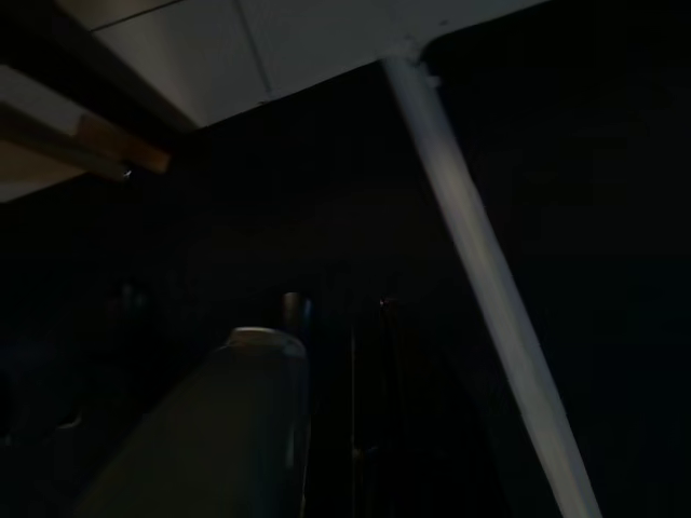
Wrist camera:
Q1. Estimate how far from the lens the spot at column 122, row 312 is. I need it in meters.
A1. about 0.607 m

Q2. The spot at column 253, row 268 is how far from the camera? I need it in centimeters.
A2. about 61.0 cm

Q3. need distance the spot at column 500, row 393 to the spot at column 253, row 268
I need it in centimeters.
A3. about 40.3 cm

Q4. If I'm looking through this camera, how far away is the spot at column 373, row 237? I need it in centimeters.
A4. about 61.2 cm

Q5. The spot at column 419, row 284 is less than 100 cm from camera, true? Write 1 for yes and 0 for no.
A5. 1

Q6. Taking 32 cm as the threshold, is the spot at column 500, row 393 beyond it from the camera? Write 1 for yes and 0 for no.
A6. 1

